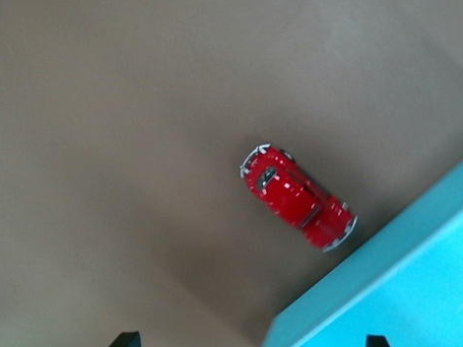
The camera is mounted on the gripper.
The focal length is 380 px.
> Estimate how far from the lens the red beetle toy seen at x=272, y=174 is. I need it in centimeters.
It's 31.5 cm away.
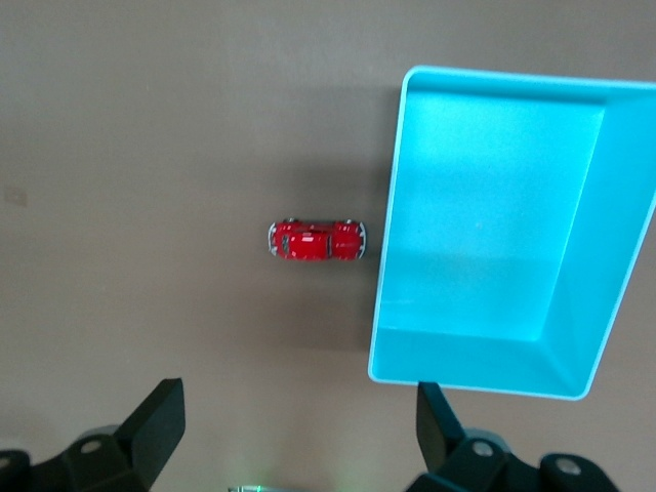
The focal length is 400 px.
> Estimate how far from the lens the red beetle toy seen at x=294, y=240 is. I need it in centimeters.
It's 44.7 cm away.
